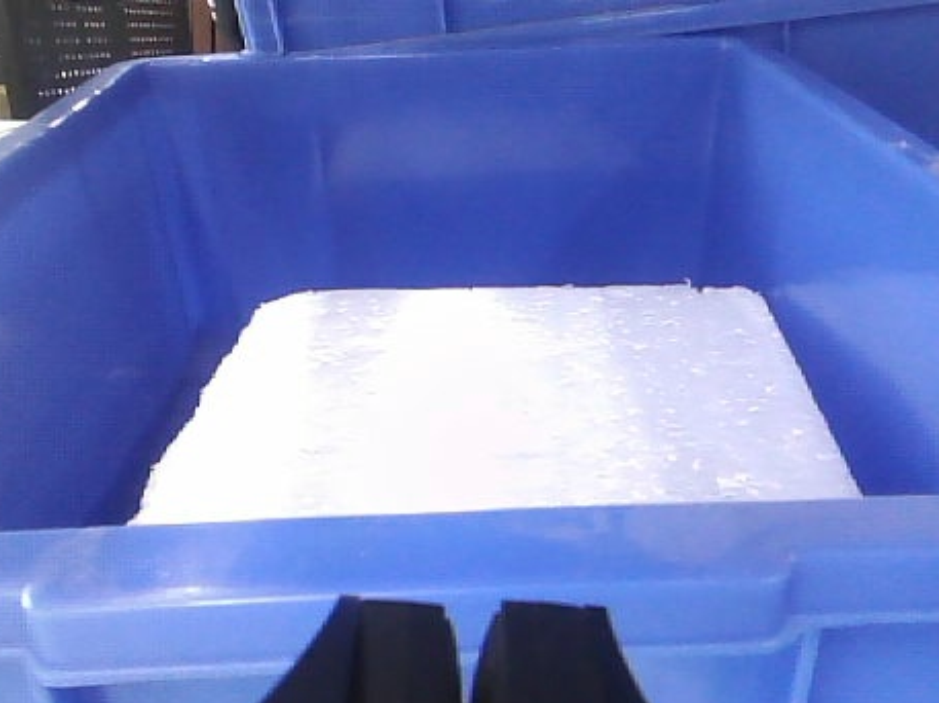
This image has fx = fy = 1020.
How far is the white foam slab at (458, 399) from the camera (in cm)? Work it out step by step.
Physical span ≈ 24.0 cm
Opposite edges: (196, 409), (807, 386)
Apparent span = √((807 − 196)² + (409 − 386)²) = 611 px
Depth = focal length × physical span / apparent span = 1020 × 24.0 / 611 = 40.1 cm
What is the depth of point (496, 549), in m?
0.163
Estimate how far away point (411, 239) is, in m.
0.611
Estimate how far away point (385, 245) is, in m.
0.614
